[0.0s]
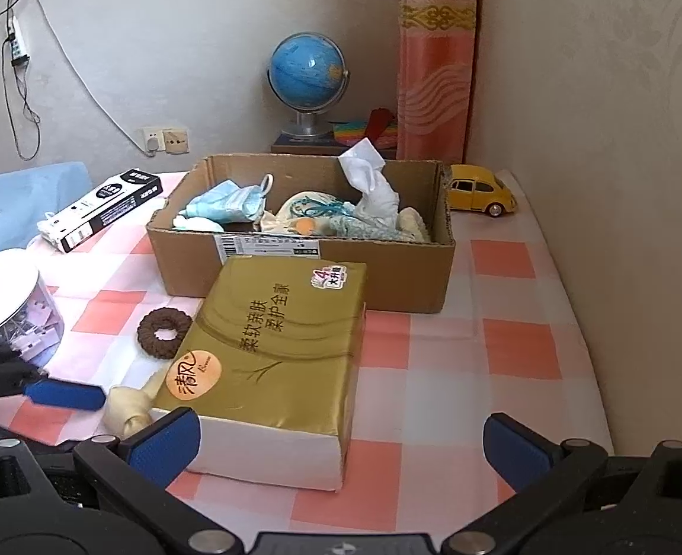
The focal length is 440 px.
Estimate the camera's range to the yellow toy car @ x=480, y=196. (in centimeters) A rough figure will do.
By my estimate, the yellow toy car @ x=480, y=196 is 44 centimetres from the camera.
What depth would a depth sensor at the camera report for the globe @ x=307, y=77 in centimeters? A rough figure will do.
Looking through the camera, the globe @ x=307, y=77 is about 102 centimetres away.
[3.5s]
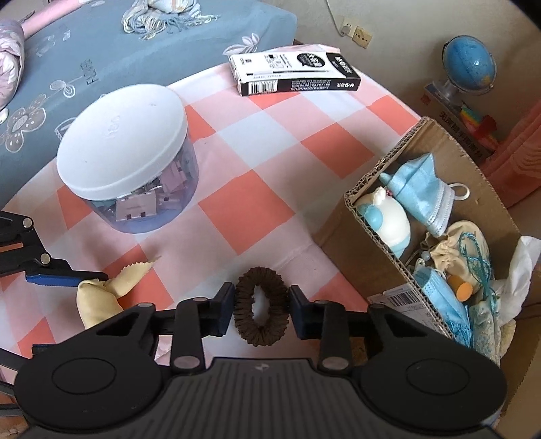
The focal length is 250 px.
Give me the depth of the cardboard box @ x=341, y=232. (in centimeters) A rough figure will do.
The camera is separated from the cardboard box @ x=341, y=232 by 14 centimetres.
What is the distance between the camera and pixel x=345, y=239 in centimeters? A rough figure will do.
The estimated depth of pixel x=345, y=239 from the camera is 15 centimetres.
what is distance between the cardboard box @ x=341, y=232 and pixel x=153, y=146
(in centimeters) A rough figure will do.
The distance of the cardboard box @ x=341, y=232 from pixel x=153, y=146 is about 12 centimetres.
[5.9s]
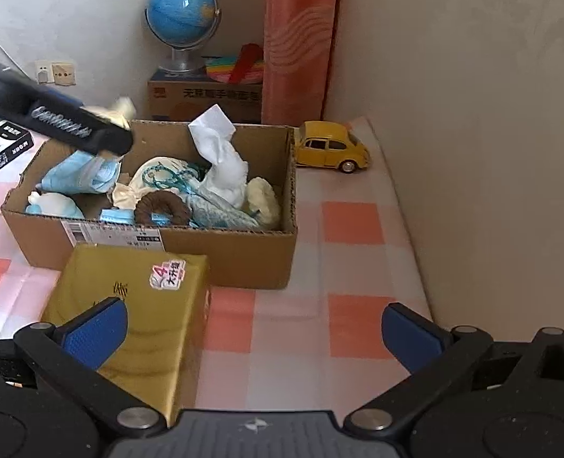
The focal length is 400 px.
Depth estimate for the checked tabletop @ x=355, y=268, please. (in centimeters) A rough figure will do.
The checked tabletop @ x=355, y=268 lies at roughly 32 centimetres from the camera.
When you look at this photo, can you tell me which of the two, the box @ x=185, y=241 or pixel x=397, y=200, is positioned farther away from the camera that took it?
Of the box @ x=185, y=241 and pixel x=397, y=200, the one with the larger depth is pixel x=397, y=200.
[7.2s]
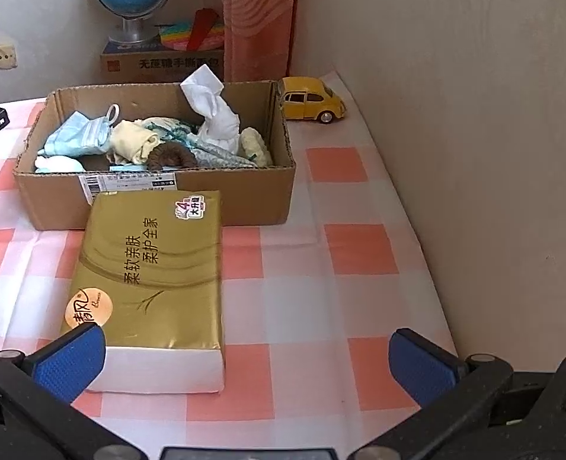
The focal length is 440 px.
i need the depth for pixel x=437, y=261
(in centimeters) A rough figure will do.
In this image, the depth of pixel x=437, y=261 is roughly 35 centimetres.
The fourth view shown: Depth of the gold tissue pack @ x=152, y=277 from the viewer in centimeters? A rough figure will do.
The gold tissue pack @ x=152, y=277 has a depth from the camera of 25 centimetres.
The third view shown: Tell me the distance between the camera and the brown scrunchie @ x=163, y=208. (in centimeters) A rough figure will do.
The z-distance from the camera to the brown scrunchie @ x=163, y=208 is 29 centimetres.
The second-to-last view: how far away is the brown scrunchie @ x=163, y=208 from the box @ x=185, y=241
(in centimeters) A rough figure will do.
The distance separating the box @ x=185, y=241 and the brown scrunchie @ x=163, y=208 is roughly 4 centimetres.
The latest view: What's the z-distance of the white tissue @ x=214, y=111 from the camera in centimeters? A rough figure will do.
The range from the camera to the white tissue @ x=214, y=111 is 39 centimetres.
